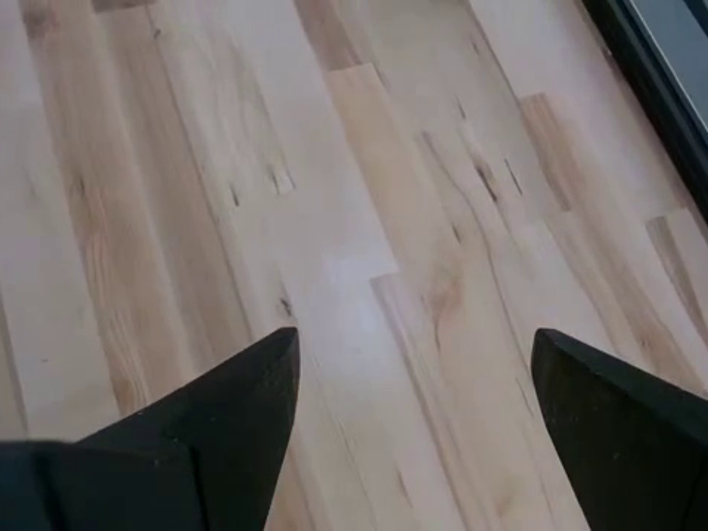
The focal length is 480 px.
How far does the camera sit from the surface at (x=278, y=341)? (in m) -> 0.098
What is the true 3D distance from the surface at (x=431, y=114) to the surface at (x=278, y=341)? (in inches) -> 10.9
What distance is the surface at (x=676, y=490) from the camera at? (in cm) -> 6.0
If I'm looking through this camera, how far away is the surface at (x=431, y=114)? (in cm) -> 33.7
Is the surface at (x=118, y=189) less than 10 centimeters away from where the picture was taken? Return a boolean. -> False
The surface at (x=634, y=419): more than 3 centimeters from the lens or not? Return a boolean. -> True
